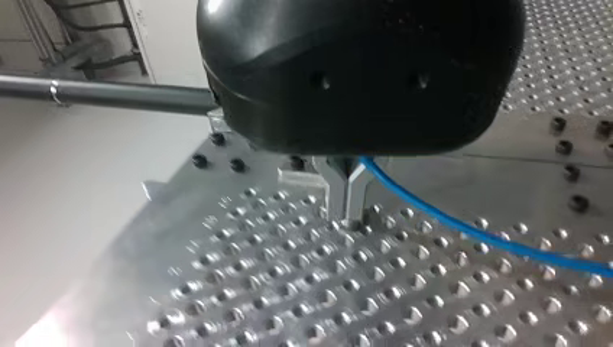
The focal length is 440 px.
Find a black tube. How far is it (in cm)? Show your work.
Pixel: (125, 96)
Opposite edges: (107, 105), (109, 82)
Span in the image = √((109 − 107)² + (105 − 82)²) = 23 px
Physical span ≈ 2.6 cm
Depth = focal length × physical span / span in the image = 440 × 2.6 / 23 = 49.7 cm
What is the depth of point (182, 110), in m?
0.478
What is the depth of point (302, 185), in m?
0.286
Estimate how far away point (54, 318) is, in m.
0.217
